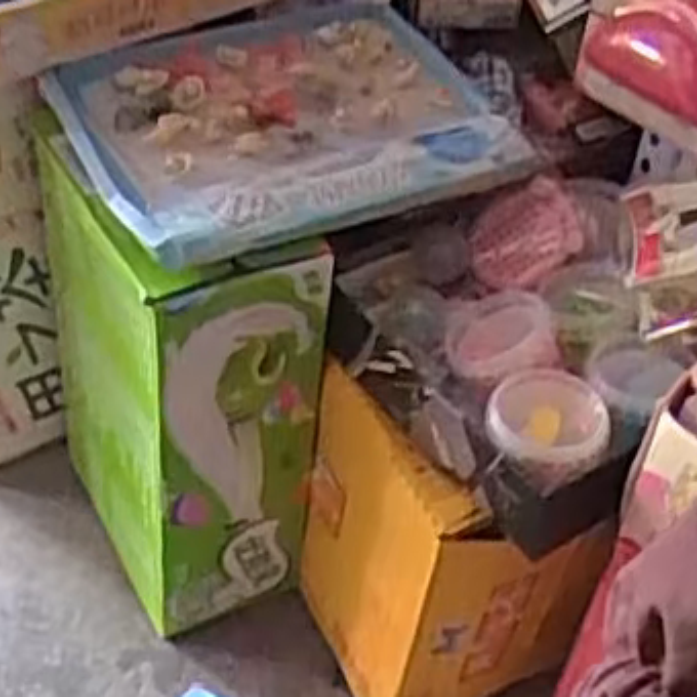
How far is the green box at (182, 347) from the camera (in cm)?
89.9
